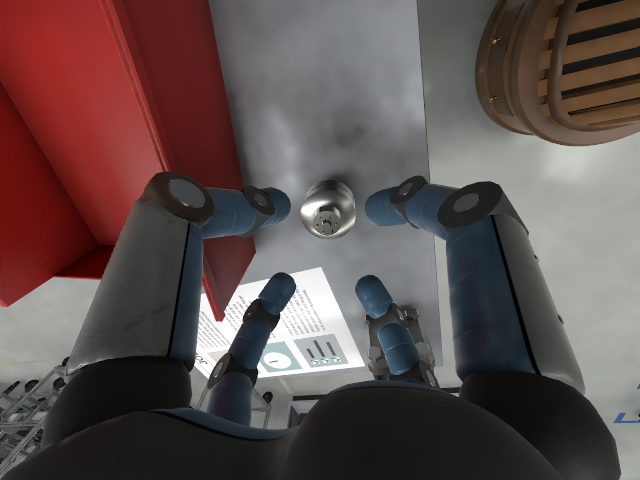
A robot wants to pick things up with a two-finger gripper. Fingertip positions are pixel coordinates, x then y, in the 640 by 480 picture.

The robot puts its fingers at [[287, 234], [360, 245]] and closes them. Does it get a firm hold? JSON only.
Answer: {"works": false, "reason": "slips"}

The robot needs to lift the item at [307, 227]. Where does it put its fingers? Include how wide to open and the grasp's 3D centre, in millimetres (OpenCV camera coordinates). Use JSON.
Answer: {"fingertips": [[292, 205], [366, 214]], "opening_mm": 71, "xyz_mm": [9, -28, 229]}

